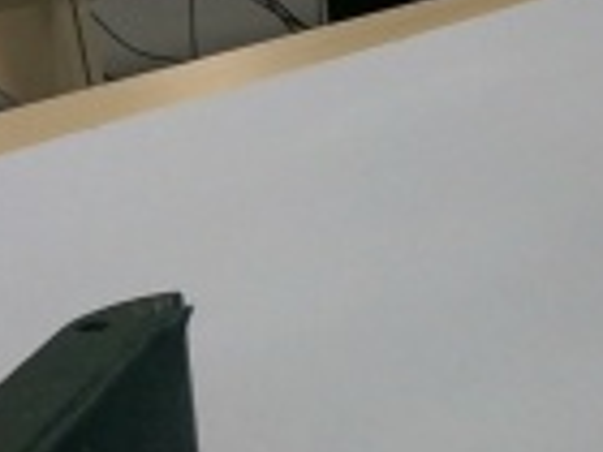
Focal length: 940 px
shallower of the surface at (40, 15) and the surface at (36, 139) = The surface at (36, 139)
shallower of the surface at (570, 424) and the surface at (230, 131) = The surface at (570, 424)
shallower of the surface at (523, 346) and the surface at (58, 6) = The surface at (523, 346)
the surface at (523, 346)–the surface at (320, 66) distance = 27.3 cm
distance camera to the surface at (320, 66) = 55.0 cm
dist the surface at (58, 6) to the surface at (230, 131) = 136.2 cm
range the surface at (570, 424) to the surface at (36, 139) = 34.6 cm
